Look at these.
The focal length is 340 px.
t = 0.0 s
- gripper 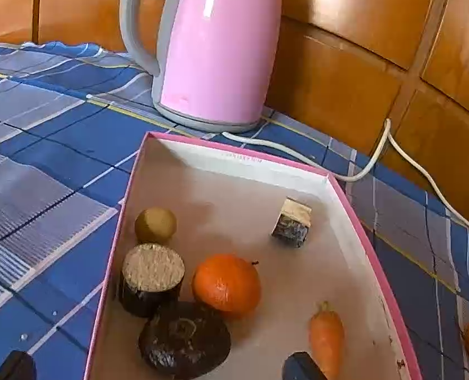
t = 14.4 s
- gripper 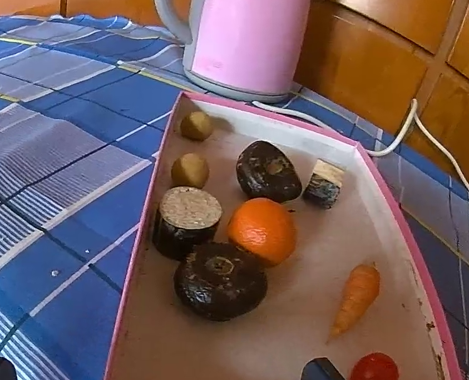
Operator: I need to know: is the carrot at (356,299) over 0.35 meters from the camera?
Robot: No
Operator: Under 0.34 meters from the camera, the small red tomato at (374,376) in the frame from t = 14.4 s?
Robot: Yes
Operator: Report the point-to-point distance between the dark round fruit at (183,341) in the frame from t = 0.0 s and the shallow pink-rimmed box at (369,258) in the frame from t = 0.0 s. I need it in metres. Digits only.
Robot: 0.165
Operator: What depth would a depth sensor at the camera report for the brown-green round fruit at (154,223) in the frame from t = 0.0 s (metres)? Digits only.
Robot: 0.213
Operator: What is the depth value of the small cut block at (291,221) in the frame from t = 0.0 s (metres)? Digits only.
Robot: 0.251
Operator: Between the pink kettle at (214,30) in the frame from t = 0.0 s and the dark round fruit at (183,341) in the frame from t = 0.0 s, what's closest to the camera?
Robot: dark round fruit
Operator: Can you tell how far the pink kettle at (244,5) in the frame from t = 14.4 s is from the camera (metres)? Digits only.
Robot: 0.345
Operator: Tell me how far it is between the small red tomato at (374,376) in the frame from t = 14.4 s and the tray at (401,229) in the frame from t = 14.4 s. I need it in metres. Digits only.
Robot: 0.131
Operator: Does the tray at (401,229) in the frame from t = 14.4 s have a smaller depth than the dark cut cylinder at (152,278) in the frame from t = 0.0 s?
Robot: No
